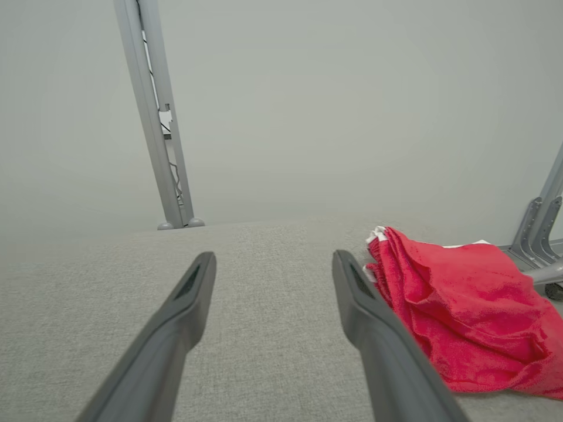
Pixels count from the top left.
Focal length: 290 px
depth reading for pixel (63, 18) (millimetres): 501
pixel (306, 242) camera range (millimetres): 361
pixel (551, 170) or pixel (192, 249) in front: pixel (192, 249)
farther from camera (pixel (361, 312) vs pixel (98, 93)): pixel (98, 93)
Euclidean distance pixel (361, 312) to pixel (98, 93) (millimetres): 661
range to pixel (205, 153) (millimetres): 652
Euclidean pixel (306, 242)–pixel (63, 18) (millimetres): 576
Distance (pixel (551, 170), pixel (192, 249)) (millimetres): 970
